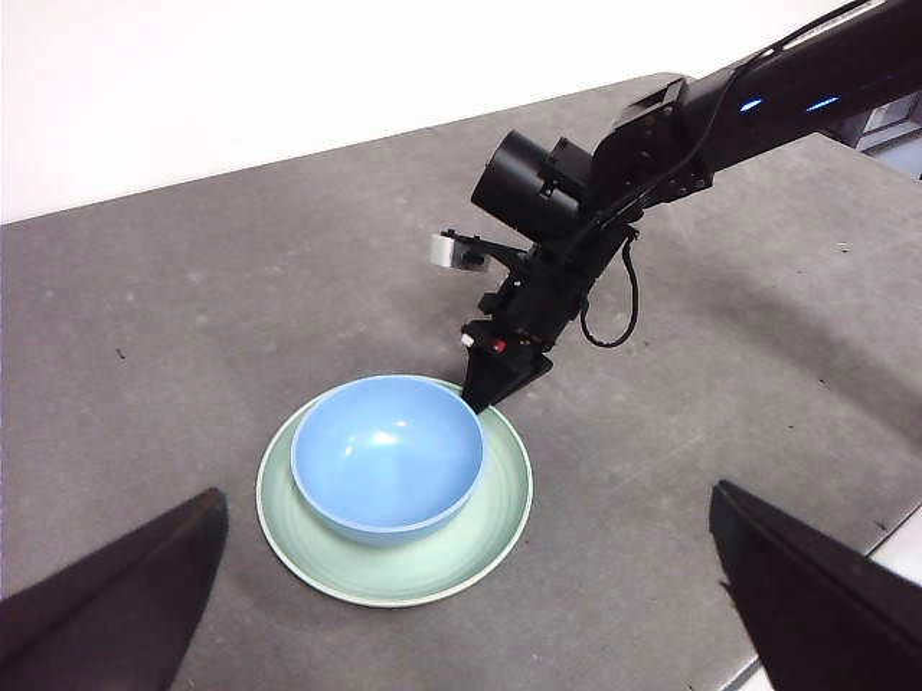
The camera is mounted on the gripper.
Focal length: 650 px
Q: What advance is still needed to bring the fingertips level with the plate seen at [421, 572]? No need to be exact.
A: 10 inches
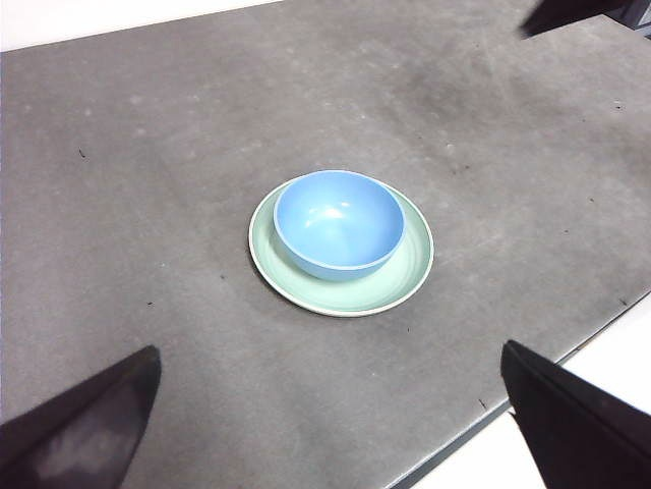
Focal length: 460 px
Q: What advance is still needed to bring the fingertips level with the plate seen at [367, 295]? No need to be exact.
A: 13 inches
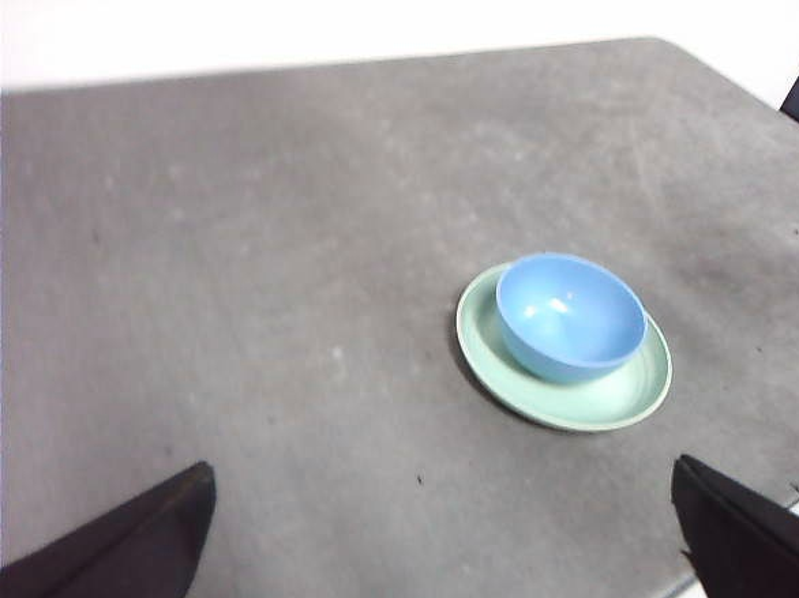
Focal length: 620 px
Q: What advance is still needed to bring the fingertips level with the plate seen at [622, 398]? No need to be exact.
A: 15 inches
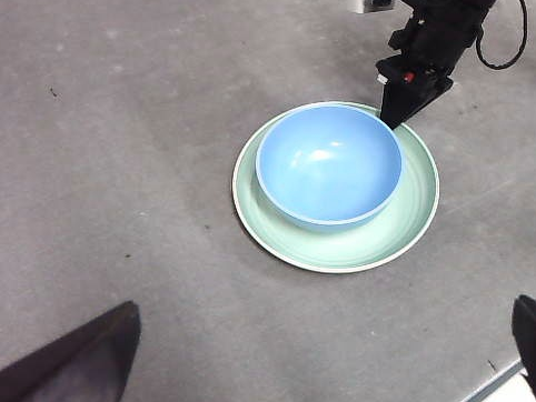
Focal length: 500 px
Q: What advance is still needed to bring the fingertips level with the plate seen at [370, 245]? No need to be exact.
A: 13 inches
